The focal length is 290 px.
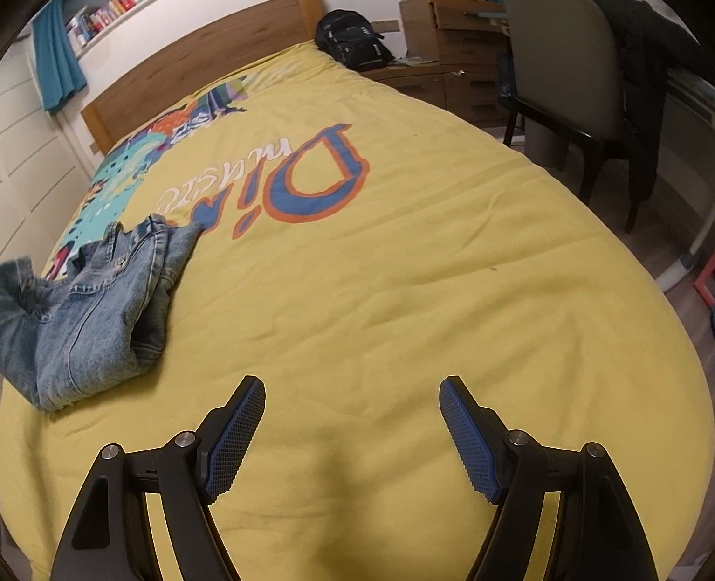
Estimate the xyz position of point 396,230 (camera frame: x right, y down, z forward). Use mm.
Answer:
(32, -50, 235)

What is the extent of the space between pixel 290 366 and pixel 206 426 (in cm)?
10.3

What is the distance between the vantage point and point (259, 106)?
2.342 ft

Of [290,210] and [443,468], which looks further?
[290,210]

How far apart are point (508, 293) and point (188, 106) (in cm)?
150.4

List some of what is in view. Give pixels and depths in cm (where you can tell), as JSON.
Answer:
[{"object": "yellow printed bedspread", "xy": [406, 273], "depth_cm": 20.5}, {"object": "wooden headboard", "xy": [196, 63]}, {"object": "black backpack", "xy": [353, 36]}, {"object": "wooden desk", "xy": [453, 53]}, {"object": "grey chair", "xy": [570, 78]}]

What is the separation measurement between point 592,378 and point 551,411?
4.0 cm

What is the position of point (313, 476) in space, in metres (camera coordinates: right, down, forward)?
(-0.025, 0.104, 0.136)

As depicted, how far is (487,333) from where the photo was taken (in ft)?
0.545

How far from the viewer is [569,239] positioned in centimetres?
19.8

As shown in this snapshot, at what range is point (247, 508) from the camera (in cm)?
12.8

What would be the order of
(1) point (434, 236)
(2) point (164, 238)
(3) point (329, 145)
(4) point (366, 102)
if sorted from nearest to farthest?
(1) point (434, 236), (2) point (164, 238), (3) point (329, 145), (4) point (366, 102)

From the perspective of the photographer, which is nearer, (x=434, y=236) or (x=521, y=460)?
(x=521, y=460)

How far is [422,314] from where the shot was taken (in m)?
0.182

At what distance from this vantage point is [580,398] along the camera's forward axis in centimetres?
12.6

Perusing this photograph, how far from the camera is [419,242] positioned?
221 millimetres

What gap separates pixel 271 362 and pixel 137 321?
137 mm

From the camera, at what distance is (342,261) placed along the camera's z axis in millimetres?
223
